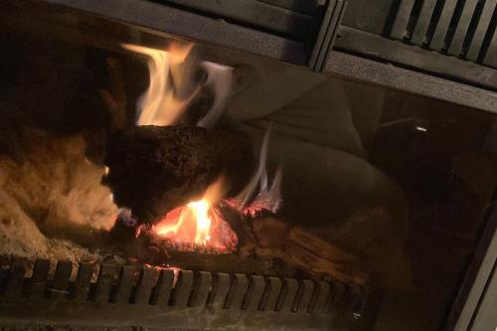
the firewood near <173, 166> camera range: 107.6 centimeters
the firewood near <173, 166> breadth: 10.6 centimeters
